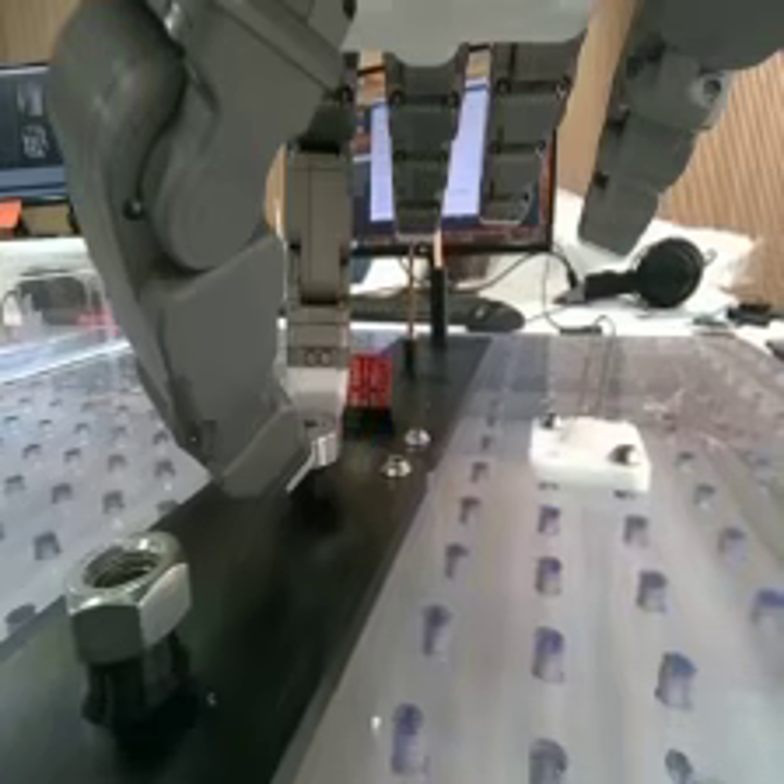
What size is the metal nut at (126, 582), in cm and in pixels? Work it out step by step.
Actual size ≈ 2.0 cm
Edge pixels: (117, 543), (142, 653)
Apparent size = √((142 - 117)² + (653 - 543)²) = 113 px
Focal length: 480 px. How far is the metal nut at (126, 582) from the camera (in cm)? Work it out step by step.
Depth = focal length · actual size / apparent size = 480 · 2.0 / 113 = 8.5 cm
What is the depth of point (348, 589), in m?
0.108
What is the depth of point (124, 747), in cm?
7.6
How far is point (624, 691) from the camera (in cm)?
9.0
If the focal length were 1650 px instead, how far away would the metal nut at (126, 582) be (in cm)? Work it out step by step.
Depth = focal length · actual size / apparent size = 1650 · 2.0 / 113 = 29.2 cm
